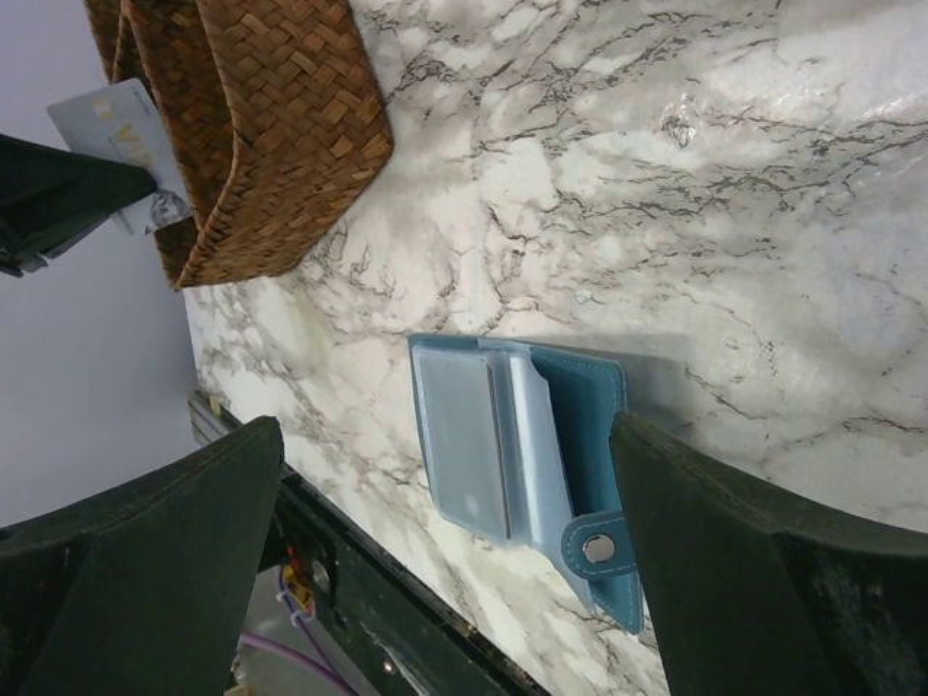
[request] Is the direct distance between the grey credit card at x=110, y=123 and the gripper's fingertips at most 10 cm?
[reply] no
[request] would the gripper's fingertips end up beyond the card holder at x=514, y=413 after going 9.5 cm forward?
[reply] yes
[request] I'm trying to figure out the layout here. Is the grey credit card on the left or the right of the card holder at x=514, y=413 in the photo?
[reply] left
